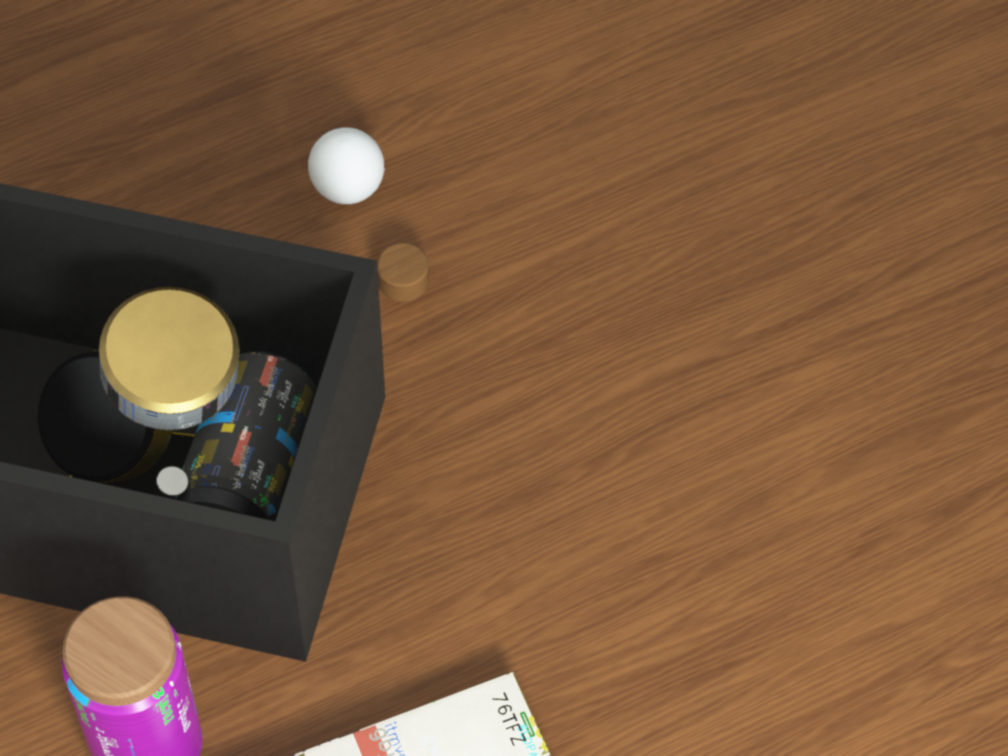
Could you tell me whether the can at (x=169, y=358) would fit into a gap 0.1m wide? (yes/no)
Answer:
Yes.
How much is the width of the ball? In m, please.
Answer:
Around 0.05m.
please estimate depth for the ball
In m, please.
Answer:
Around 1.74m.
